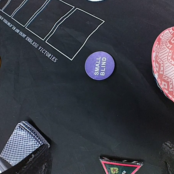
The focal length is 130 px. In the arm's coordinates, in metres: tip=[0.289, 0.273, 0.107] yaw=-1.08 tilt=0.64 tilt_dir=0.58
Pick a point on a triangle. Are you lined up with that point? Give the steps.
Triangle: pixel (120, 168)
Where the gripper would land if lowered vertically: (109, 132)
Error right in the picture ≈ 0.017 m
Error up in the picture ≈ -0.058 m
Picture right, in the arm's axes = (cos(yaw), sin(yaw)) = (cos(-1.08), sin(-1.08)) = (0.471, -0.882)
Picture up, in the arm's axes = (-sin(yaw), cos(yaw)) = (0.882, 0.471)
Move = error right × picture right + error up × picture up = 0.017 × (0.471, -0.882) + (-0.058) × (0.882, 0.471) = (-0.043, -0.042) m
New position = tip + move = (0.289, 0.273) + (-0.043, -0.042) = (0.246, 0.231) m
Distance to move = √((-0.043)² + (-0.042)²) = 0.060 m
Lined up (within 0.02 m)? 0.060 ≥ 0.02, so no
